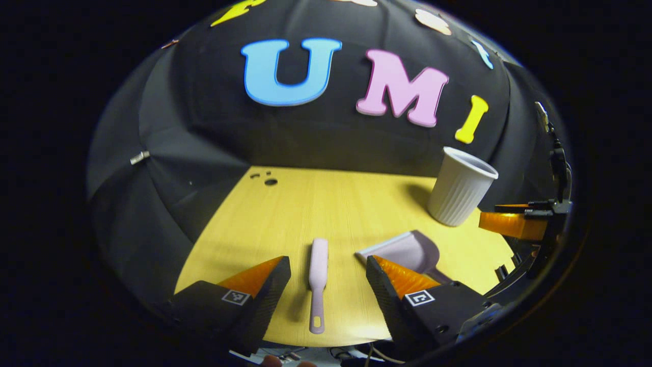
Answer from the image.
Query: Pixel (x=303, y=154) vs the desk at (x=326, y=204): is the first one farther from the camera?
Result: yes
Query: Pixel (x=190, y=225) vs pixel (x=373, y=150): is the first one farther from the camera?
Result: no
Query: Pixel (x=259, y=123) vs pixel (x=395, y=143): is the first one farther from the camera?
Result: no
